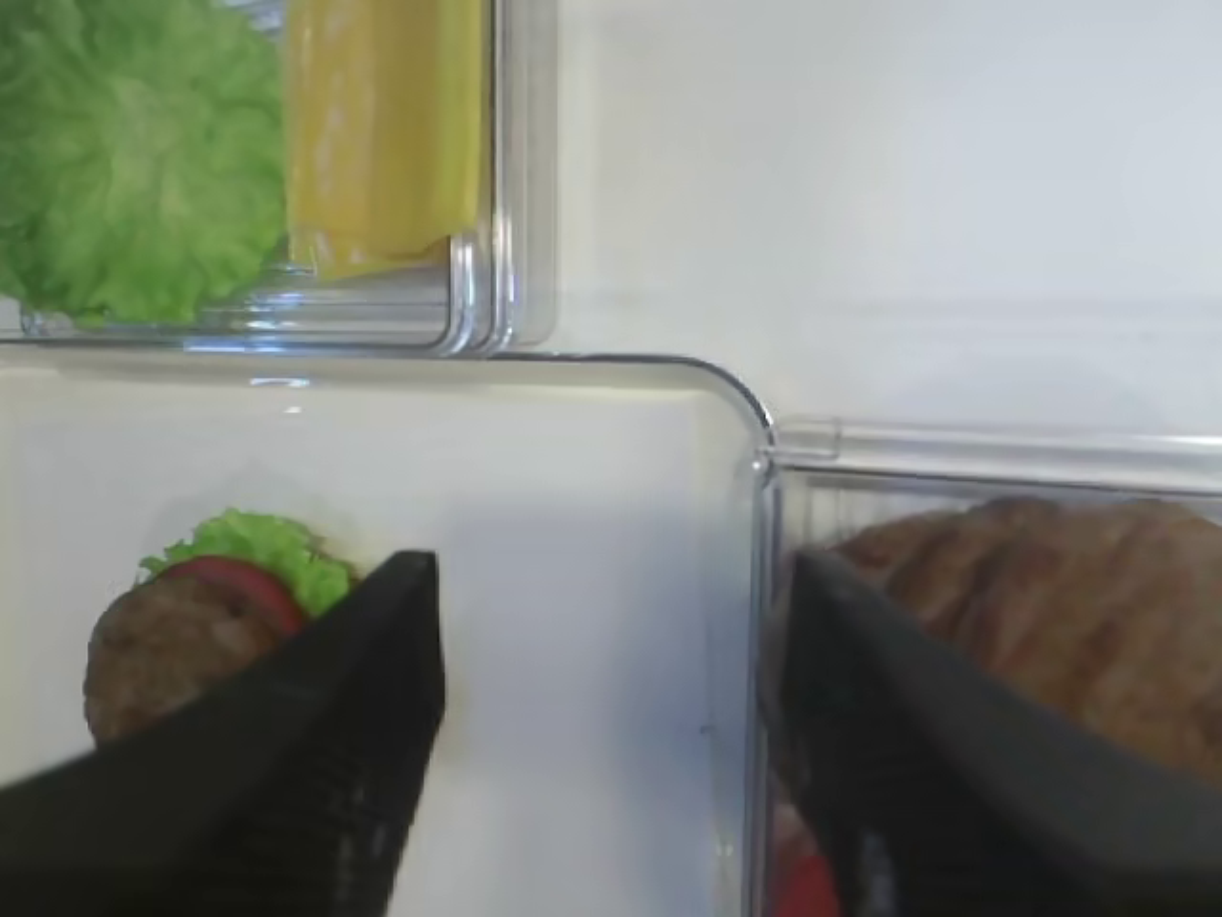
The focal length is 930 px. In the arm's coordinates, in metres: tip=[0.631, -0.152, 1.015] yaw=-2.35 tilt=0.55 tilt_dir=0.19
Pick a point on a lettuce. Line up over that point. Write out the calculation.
Lettuce: at (142, 138)
Spot straight below the gripper: (848, 522)
Offset right in the picture ≈ -0.243 m
Offset up in the picture ≈ 0.115 m
Picture right, in the arm's axes = (cos(yaw), sin(yaw)) = (cos(-2.35), sin(-2.35)) = (-0.703, -0.711)
Picture up, in the arm's axes = (-sin(yaw), cos(yaw)) = (0.711, -0.703)
Move = offset right * picture right + offset up * picture up = -0.243 * (-0.703, -0.711) + 0.115 * (0.711, -0.703) = (0.253, 0.092) m
Target = tip + move = (0.631, -0.152) + (0.253, 0.092) = (0.884, -0.060) m
Distance to move = sqrt(0.253^2 + 0.092^2) = 0.269 m
Lined up to begin with (within 0.02 m)? 0.269 >= 0.02, so no
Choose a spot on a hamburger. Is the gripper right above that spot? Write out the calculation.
Hamburger: at (210, 606)
Spot straight below the gripper: (848, 522)
Offset right in the picture ≈ -0.207 m
Offset up in the picture ≈ -0.043 m
Picture right, in the arm's axes = (cos(yaw), sin(yaw)) = (cos(-2.35), sin(-2.35)) = (-0.703, -0.711)
Picture up, in the arm's axes = (-sin(yaw), cos(yaw)) = (0.711, -0.703)
Move = offset right * picture right + offset up * picture up = -0.207 * (-0.703, -0.711) + (-0.043) * (0.711, -0.703) = (0.115, 0.177) m
Target = tip + move = (0.631, -0.152) + (0.115, 0.177) = (0.746, 0.025) m
Distance to move = sqrt(0.115^2 + 0.177^2) = 0.211 m
Lined up (within 0.02 m)? 0.211 >= 0.02, so no
